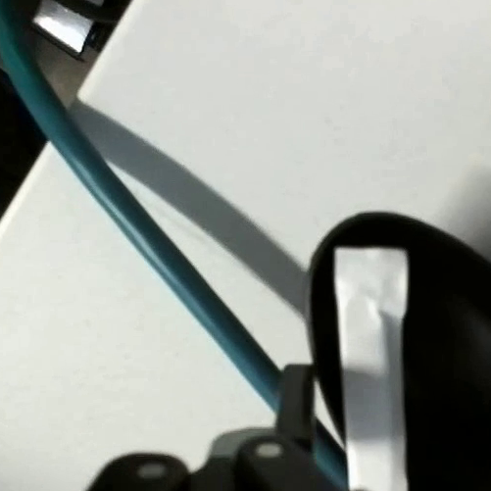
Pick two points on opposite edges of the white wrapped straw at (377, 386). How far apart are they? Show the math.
Physical size ≈ 1.3 cm
Endpoints: (342, 386), (403, 386)
Apparent size = 403 − 342 = 61 px
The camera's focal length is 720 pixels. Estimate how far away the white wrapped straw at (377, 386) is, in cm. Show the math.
Distance = focal length × physical size / apparent size = 720 × 1.3 / 61 = 15.3 cm
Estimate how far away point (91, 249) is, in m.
0.200
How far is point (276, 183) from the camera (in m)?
0.194
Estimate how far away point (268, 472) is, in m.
0.115
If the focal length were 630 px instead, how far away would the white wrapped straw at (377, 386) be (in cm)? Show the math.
Distance = focal length × physical size / apparent size = 630 × 1.3 / 61 = 13.4 cm
